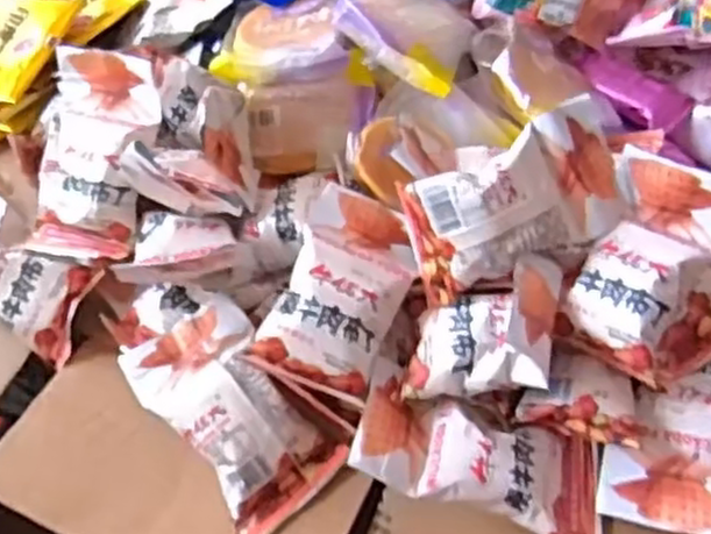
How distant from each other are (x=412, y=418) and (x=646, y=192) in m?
0.188

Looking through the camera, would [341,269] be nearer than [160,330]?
Yes

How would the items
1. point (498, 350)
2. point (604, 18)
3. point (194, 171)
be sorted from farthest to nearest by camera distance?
point (604, 18)
point (194, 171)
point (498, 350)

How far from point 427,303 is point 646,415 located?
14.0cm

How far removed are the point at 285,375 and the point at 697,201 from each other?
0.250m

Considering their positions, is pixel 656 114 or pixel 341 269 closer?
pixel 341 269

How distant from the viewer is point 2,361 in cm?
58.8

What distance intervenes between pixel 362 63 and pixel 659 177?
227mm

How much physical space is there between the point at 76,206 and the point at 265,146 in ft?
0.431

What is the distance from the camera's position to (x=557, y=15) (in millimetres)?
598

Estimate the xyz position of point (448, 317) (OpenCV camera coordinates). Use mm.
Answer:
(55, 29, 501)

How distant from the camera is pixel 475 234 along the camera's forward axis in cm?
47.9

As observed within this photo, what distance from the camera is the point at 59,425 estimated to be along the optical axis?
1.786 ft

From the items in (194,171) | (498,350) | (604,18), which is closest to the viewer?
(498,350)

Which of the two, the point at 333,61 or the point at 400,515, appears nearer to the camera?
the point at 400,515

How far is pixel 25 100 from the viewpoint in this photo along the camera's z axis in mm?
646

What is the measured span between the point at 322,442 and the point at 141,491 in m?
0.110

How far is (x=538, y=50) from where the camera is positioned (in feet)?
1.870

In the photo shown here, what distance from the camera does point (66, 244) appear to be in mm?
579

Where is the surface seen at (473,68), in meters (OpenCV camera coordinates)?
(0.084, -0.141, 0.594)

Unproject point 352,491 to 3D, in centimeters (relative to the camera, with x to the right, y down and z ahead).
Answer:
(-0.2, 12.8, 50.2)

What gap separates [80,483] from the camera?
1.708ft

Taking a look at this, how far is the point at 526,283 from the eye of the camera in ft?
1.570
